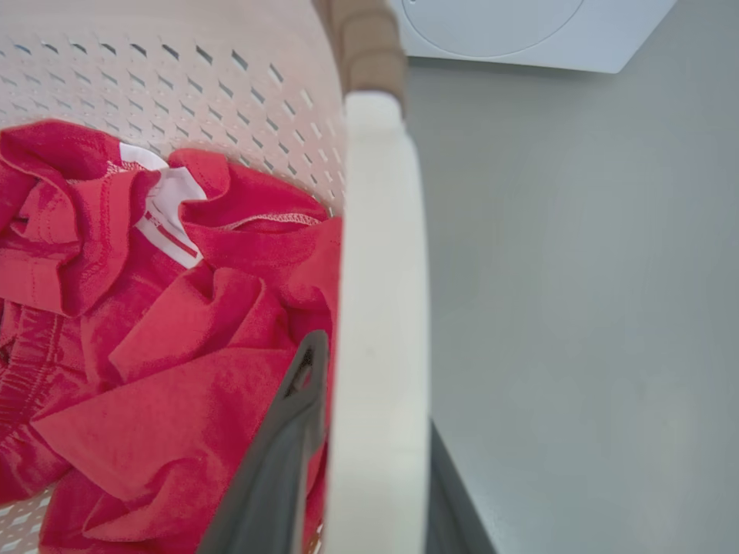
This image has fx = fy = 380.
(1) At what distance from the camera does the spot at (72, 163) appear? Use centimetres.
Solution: I'd say 16.8 cm.
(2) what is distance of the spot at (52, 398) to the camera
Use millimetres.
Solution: I'd say 159 mm.
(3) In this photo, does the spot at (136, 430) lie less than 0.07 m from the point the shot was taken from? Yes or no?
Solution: No.
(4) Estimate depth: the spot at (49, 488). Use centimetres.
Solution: Somewhere near 15.6 cm.
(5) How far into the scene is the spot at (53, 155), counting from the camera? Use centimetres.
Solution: 16.4 cm or so.
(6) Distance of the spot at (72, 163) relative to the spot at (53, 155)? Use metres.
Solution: About 0.008 m apart.
